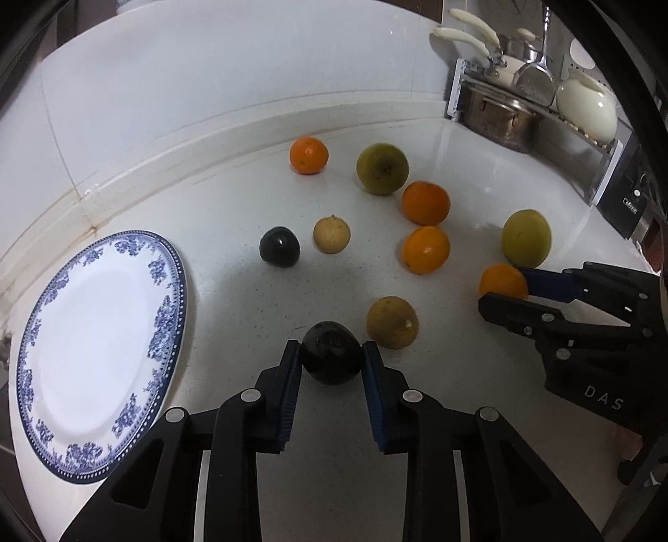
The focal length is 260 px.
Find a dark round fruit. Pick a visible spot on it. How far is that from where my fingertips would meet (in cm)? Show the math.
Where the fingertips would meet: at (330, 349), depth ≈ 13.1 cm
Dark round fruit: at (330, 352), depth ≈ 10.6 cm
Forward = object depth − fingertip depth = 10.6 − 13.1 = -2.5 cm
Right of the fingertips ≈ 0.0 cm
Down from the fingertips ≈ -0.5 cm
Distance = √(forward² + right² + down²) = √((-2.5)² + 0.0² + (-0.5)²) = 2.5 cm
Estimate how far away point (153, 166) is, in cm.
22.6
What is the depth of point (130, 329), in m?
0.132
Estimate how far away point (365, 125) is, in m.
0.375
